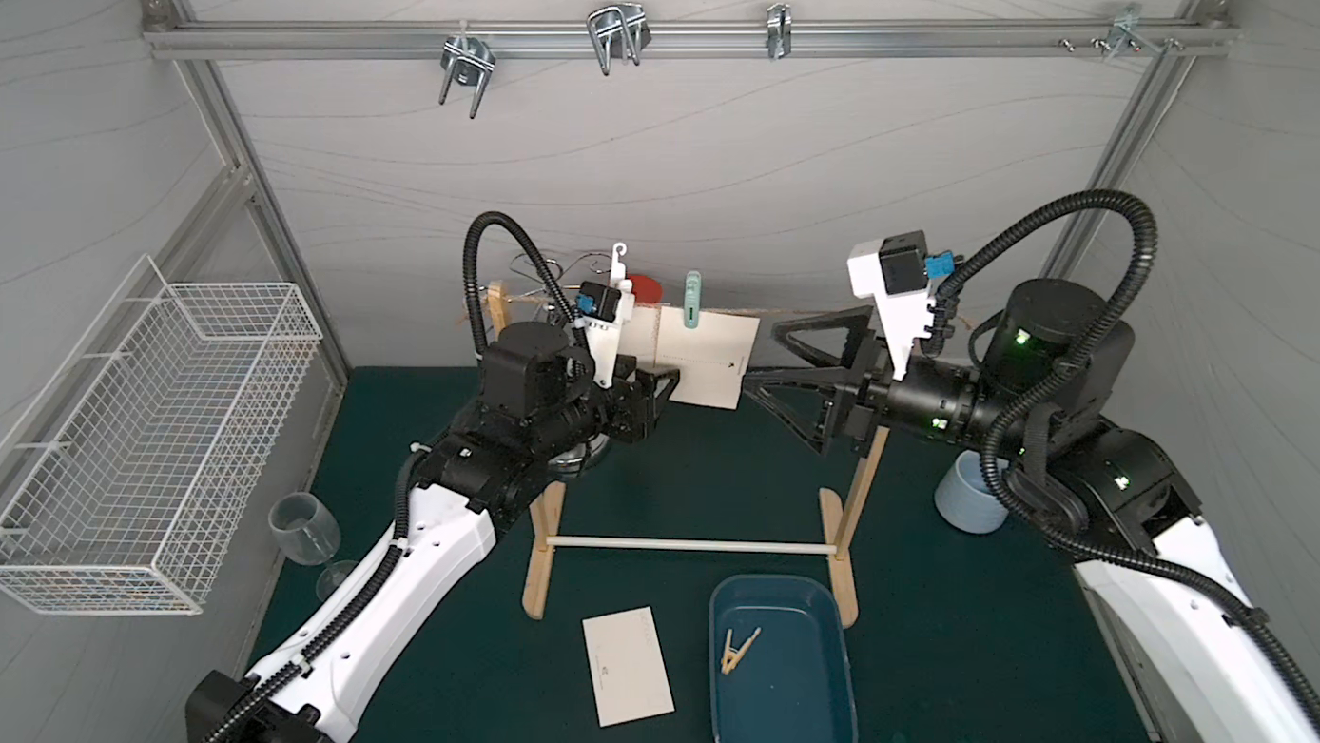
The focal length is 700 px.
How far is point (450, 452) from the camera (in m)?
0.547
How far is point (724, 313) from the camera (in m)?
0.696
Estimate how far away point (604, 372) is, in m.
0.644
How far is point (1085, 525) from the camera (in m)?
0.424
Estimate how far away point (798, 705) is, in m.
0.858
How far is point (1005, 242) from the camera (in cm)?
40.9
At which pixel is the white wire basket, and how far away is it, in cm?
(165, 424), 73.6 cm
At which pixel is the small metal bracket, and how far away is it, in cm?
(780, 41), 79.6 cm
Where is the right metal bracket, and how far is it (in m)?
(1126, 31), 0.786 m
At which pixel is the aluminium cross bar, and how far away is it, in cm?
(1195, 36), 80.6 cm
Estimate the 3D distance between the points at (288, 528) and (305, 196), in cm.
48.3
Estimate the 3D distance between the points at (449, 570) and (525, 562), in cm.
48.4
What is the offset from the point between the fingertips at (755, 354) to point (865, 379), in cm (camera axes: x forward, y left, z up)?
-7.3, -6.4, -2.5
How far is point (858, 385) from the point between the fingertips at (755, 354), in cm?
10.5
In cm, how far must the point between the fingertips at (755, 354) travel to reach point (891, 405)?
11.1
